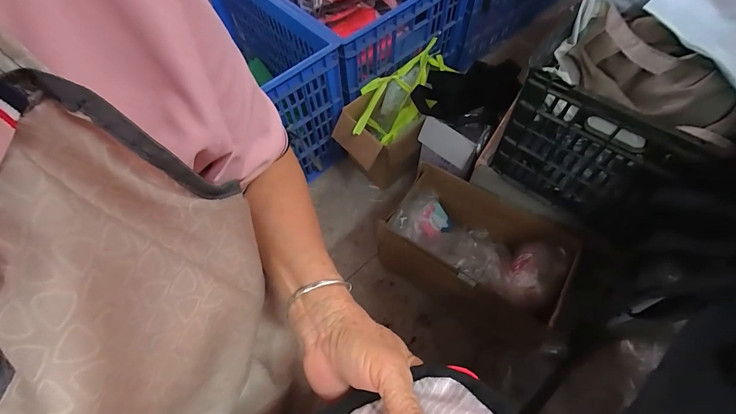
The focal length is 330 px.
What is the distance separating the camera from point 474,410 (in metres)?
0.207

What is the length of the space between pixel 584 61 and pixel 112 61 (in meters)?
0.707

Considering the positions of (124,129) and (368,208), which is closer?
(124,129)

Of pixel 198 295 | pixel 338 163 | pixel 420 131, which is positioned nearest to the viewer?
pixel 198 295

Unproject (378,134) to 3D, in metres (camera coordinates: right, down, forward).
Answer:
(0.039, -0.265, 1.223)

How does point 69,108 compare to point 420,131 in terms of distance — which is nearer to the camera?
point 69,108

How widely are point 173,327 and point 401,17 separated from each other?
1.112 metres

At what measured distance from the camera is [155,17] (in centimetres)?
15.1

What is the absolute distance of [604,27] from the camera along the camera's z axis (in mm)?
586

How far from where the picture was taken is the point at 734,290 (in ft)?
1.005

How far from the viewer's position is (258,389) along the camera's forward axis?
0.925 ft

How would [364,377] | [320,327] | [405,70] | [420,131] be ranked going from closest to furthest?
[364,377], [320,327], [420,131], [405,70]

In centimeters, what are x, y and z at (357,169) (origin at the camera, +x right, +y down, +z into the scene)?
(-4.3, -14.5, 129.9)

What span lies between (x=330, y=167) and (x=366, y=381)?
1.139 m

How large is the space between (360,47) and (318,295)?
0.940 metres

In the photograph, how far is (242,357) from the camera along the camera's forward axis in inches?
9.74

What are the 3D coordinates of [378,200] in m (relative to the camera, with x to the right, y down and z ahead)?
(0.037, -0.023, 1.239)

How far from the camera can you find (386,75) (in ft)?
3.820

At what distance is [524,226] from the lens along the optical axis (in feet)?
2.907

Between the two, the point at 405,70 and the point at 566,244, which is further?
the point at 405,70

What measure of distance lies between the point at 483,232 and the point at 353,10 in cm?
85.5

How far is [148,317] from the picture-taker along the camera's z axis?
0.166 metres

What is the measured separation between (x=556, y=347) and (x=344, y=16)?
116.4 cm
